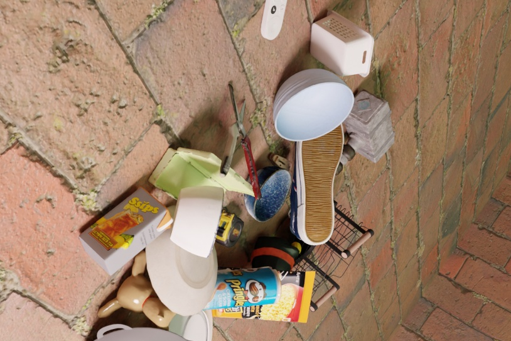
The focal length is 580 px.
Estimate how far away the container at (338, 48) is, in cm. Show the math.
Edge pixels: (339, 14), (339, 75)
Actual size ≈ 11.0 cm
Size in pixels = 75 - 14 = 61 px
Distance = focal length · actual size / size in pixels = 580 · 11.0 / 61 = 104.6 cm
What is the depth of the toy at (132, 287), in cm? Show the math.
Edge pixels: (144, 251), (99, 317)
Actual size ≈ 13.5 cm
Size in pixels = √((144 - 99)² + (317 - 251)²) = 80 px
Distance = focal length · actual size / size in pixels = 580 · 13.5 / 80 = 97.9 cm
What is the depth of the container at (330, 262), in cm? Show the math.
Edge pixels: (371, 228), (310, 310)
Actual size ≈ 24.2 cm
Size in pixels = √((371 - 310)² + (310 - 228)²) = 102 px
Distance = focal length · actual size / size in pixels = 580 · 24.2 / 102 = 137.6 cm
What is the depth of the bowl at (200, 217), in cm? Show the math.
Edge pixels: (208, 185), (192, 254)
Actual size ≈ 11.1 cm
Size in pixels = √((208 - 192)² + (254 - 185)²) = 71 px
Distance = focal length · actual size / size in pixels = 580 · 11.1 / 71 = 90.7 cm
